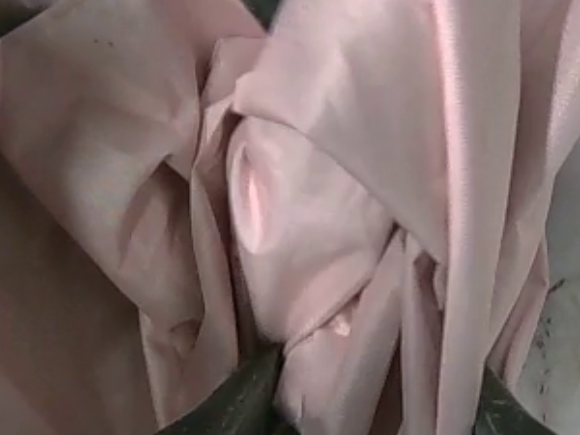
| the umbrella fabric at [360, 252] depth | 5 inches. |
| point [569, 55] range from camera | 4 inches. |
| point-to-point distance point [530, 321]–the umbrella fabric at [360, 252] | 2 inches. |
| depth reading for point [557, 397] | 6 inches. |
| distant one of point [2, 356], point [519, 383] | Point [519, 383]. |
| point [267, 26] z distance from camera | 4 inches. |
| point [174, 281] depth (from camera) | 5 inches. |
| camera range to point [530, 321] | 6 inches. |
